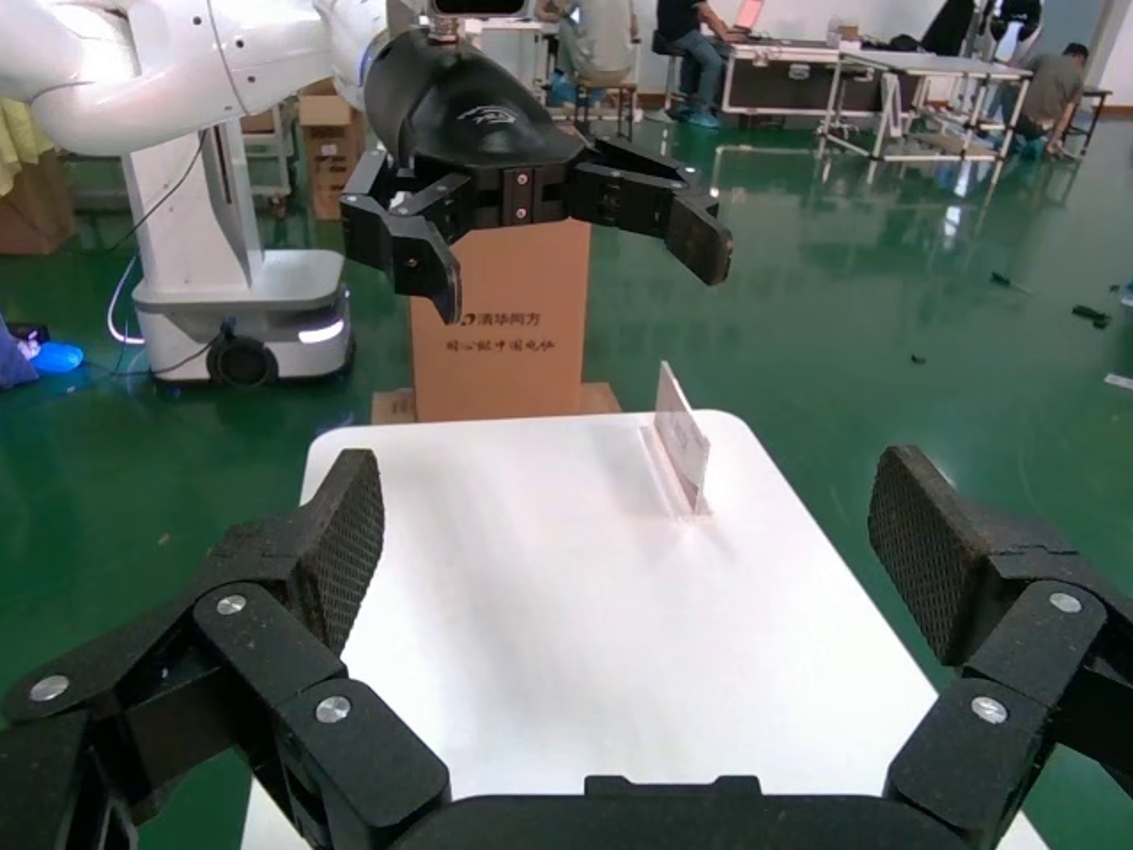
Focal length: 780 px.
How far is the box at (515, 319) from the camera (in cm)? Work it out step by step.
Actual size ≈ 36.6 cm
Endpoints: (411, 325), (585, 316)
Size in pixels = sqrt((585 - 411)^2 + (325 - 316)^2) = 174 px
Distance from the camera = focal length * actual size / size in pixels = 780 * 36.6 / 174 = 164.1 cm
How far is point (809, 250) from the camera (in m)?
3.727
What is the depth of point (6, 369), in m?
2.381
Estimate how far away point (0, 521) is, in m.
1.965
